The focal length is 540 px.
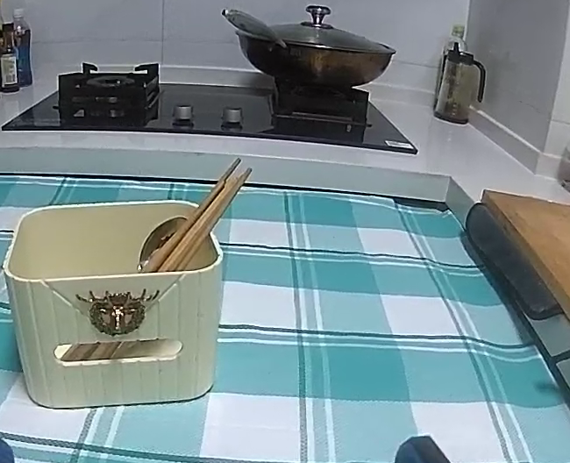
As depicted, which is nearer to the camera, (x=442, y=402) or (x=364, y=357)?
(x=442, y=402)

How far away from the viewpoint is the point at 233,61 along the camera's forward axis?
1327mm

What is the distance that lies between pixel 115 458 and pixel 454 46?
3.918ft

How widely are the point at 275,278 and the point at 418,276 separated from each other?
183 millimetres

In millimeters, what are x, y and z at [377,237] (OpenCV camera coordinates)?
(129, 7, 747)

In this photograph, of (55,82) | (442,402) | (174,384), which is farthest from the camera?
(55,82)

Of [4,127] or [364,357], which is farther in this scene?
[4,127]

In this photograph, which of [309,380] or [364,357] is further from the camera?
[364,357]

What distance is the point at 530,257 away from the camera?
589 millimetres

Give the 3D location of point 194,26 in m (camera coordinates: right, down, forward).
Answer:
(-0.213, -0.520, 1.278)

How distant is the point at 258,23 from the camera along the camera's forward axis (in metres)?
0.810

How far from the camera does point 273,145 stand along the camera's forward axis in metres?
0.890

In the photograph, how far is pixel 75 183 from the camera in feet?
2.606

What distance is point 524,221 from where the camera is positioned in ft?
2.170

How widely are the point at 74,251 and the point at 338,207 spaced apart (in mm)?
442

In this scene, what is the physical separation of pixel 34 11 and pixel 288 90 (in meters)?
0.727

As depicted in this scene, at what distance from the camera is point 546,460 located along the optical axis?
1.301 ft

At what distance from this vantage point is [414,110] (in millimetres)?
1310

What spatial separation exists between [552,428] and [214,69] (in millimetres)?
1152

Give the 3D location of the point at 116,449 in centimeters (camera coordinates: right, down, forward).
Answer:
(-12.4, 16.2, 36.5)

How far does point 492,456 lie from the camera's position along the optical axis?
40.0 centimetres

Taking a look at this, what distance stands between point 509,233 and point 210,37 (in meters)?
0.936

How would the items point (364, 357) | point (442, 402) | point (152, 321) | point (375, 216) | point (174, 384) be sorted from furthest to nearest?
point (375, 216)
point (364, 357)
point (442, 402)
point (174, 384)
point (152, 321)
